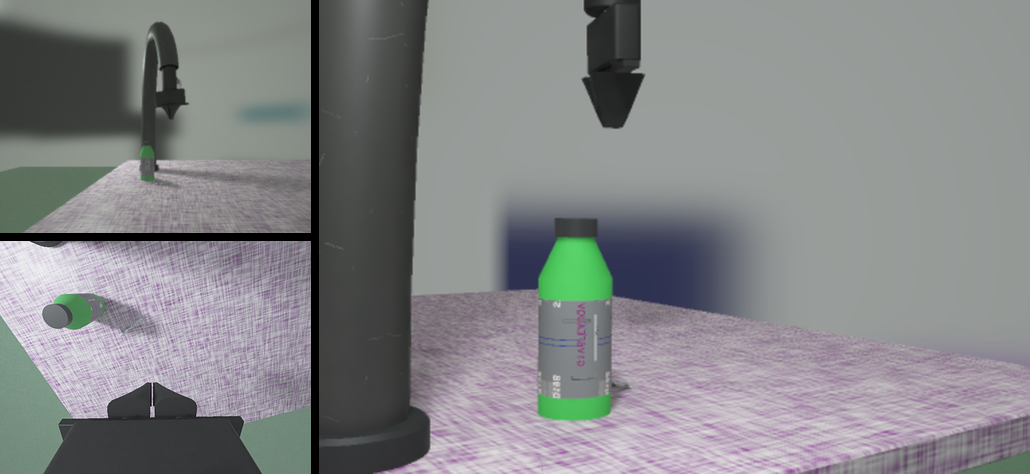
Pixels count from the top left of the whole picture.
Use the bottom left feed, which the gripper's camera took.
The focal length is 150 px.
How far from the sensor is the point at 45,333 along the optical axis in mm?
331

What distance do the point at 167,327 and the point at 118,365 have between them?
0.15 m

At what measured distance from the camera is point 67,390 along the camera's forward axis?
0.39 metres

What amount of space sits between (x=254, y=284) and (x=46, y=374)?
50.5 centimetres

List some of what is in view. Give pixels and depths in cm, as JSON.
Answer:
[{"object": "bottle", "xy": [73, 311], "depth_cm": 20.6}]

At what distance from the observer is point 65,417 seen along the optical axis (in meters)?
1.49

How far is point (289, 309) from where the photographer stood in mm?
337

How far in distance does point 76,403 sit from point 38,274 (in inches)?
11.97

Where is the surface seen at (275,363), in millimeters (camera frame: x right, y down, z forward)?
(304, 14, 389)

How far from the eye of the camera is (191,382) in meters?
0.40

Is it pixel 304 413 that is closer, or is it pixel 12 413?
pixel 12 413

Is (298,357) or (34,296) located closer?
(34,296)

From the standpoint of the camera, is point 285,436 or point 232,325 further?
point 285,436

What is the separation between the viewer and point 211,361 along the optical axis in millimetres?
379

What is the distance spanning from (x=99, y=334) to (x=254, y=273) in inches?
13.55

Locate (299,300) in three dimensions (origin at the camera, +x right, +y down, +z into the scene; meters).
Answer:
(0.309, -0.123, 0.331)

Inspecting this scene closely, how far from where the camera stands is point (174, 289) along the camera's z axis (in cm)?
30.9

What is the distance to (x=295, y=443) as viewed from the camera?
182.5 centimetres
